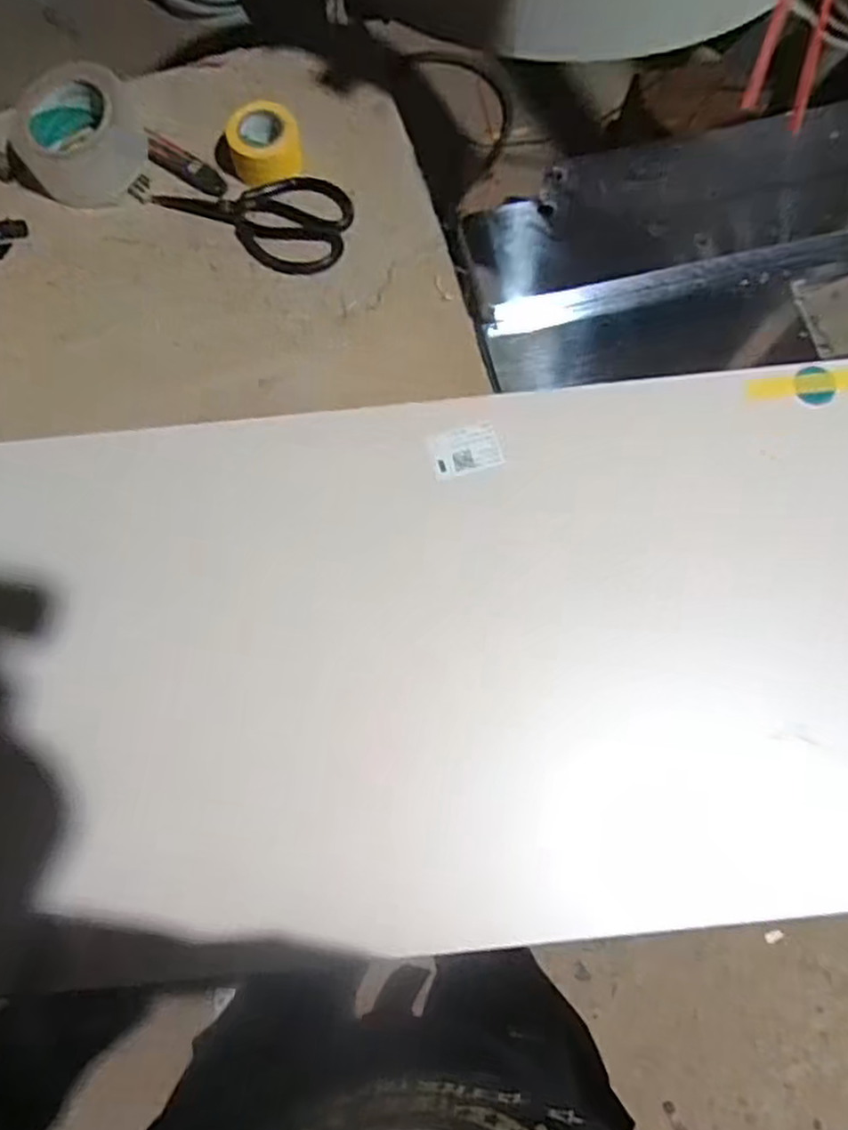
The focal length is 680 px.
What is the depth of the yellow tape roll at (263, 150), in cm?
63.7
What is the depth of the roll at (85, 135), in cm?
64.3
